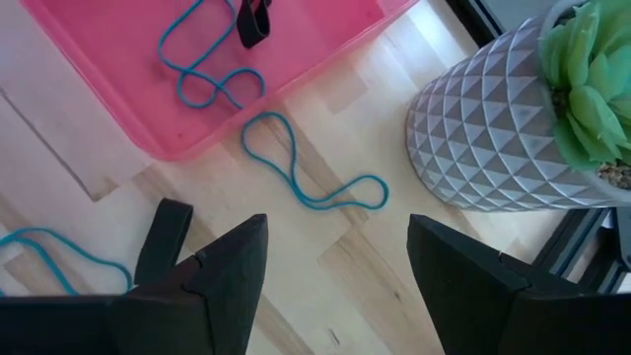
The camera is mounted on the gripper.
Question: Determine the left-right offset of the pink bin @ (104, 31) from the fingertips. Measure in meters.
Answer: 0.159 meters to the left.

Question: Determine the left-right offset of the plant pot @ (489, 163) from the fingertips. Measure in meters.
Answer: 0.103 meters to the right.

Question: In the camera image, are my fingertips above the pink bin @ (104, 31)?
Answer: No.

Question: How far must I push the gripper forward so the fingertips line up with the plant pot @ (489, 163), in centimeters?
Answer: 10.2 centimeters or so.

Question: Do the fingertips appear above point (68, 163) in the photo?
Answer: No.

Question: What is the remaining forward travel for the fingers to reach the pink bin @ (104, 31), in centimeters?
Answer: 15.0 centimeters in the pointing direction.

